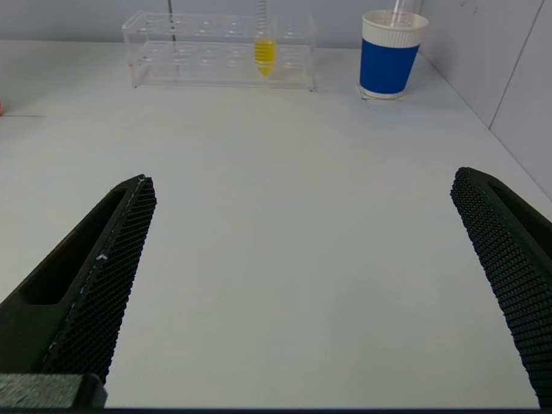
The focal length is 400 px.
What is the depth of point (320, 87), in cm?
52.8
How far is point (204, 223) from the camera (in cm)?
31.2
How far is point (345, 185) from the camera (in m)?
0.357
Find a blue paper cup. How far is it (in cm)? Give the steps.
Location: (390, 44)
Edge pixels: (391, 98), (395, 27)
Size in the image = sqrt((395 - 391)**2 + (98 - 27)**2) = 71 px
Actual size ~ 8.7 cm
Distance = focal length * actual size / size in the image = 400 * 8.7 / 71 = 49.0 cm
